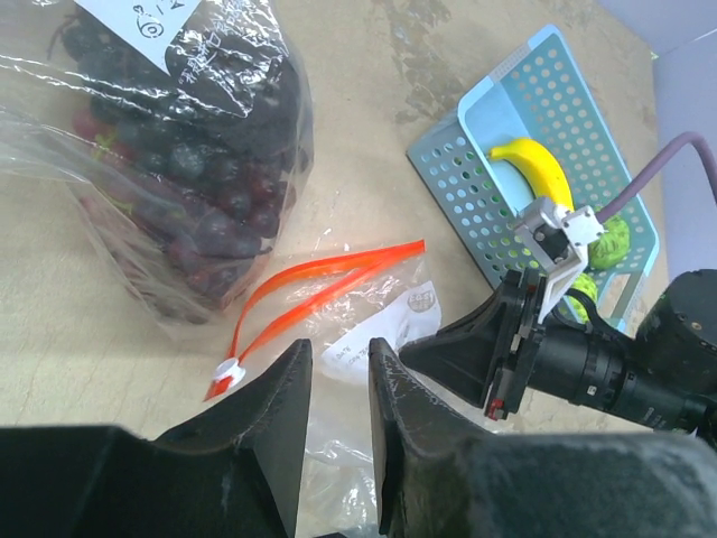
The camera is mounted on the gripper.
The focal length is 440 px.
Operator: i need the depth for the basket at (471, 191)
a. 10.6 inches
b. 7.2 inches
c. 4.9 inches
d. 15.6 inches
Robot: d
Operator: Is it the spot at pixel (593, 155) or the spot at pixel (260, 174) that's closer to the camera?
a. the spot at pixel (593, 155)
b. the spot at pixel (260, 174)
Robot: b
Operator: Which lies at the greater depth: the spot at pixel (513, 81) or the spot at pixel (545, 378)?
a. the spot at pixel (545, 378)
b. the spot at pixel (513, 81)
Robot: b
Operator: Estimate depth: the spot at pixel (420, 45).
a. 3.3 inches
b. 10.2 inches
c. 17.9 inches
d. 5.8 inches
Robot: c
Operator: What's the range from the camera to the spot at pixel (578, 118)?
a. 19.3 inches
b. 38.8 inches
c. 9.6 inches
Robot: a
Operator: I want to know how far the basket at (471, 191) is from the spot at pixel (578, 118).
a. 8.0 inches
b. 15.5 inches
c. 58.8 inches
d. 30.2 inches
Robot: a
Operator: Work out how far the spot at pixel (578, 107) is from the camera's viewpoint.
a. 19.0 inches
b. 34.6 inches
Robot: a
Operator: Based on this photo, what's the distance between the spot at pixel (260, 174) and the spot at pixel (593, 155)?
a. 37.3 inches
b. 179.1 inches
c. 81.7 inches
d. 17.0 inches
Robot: d
